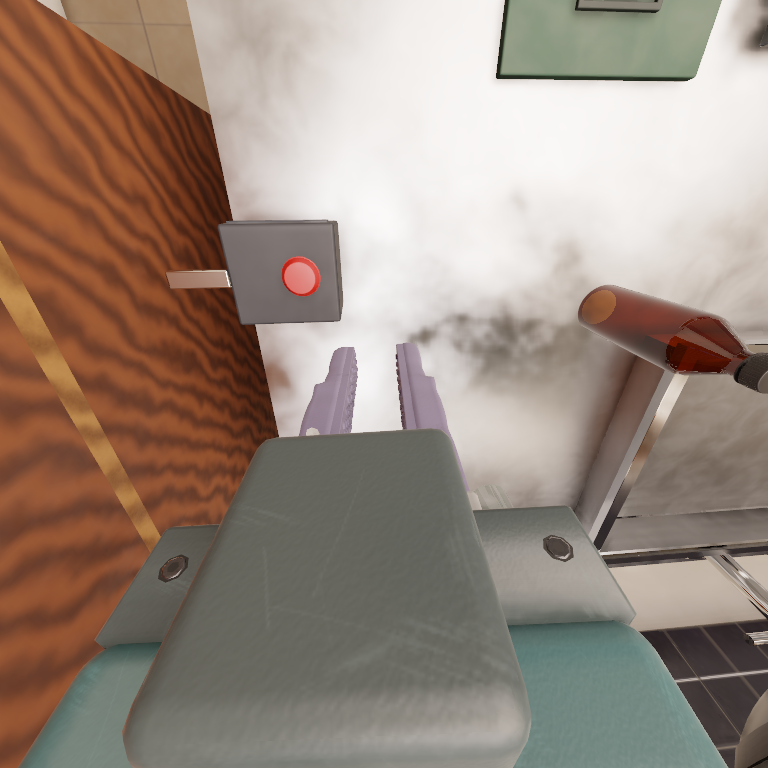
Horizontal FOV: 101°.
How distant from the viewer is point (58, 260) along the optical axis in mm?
254

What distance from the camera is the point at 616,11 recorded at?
0.271 metres

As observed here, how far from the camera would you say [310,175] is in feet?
1.052

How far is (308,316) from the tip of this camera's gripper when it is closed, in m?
0.171

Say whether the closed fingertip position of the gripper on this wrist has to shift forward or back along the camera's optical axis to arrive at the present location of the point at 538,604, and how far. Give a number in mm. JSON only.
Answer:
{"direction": "back", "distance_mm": 121}

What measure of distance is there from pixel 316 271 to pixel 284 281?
3.1 centimetres

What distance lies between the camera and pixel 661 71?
293mm

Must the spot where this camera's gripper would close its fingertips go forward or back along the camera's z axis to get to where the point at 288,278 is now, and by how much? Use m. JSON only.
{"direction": "forward", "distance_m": 0.120}

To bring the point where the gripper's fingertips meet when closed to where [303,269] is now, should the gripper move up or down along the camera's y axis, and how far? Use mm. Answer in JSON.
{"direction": "up", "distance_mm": 90}

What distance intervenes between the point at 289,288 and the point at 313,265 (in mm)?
31

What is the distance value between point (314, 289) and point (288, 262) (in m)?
0.032

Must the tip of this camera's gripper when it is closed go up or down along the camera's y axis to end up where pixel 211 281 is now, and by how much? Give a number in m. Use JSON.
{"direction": "up", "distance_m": 0.080}

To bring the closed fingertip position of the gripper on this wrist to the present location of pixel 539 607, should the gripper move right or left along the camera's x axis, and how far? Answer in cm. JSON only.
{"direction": "right", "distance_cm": 2.7}

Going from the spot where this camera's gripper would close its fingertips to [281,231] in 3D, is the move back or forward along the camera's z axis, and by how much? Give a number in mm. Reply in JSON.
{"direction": "forward", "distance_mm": 108}

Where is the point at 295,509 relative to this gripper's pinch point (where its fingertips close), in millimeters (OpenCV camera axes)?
(-7, 28, -129)

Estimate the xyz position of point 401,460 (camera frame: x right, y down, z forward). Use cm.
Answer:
(0.2, 1.1, 4.5)

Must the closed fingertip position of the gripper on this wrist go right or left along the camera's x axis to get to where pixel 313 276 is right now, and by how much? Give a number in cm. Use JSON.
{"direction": "left", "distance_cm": 6.0}

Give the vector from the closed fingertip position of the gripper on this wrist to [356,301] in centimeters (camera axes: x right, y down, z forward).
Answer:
(-2.9, -8.7, 21.7)

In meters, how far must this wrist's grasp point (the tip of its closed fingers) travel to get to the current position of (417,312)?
0.246

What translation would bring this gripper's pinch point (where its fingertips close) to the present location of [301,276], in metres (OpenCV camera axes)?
(-0.071, -0.085, 0.120)
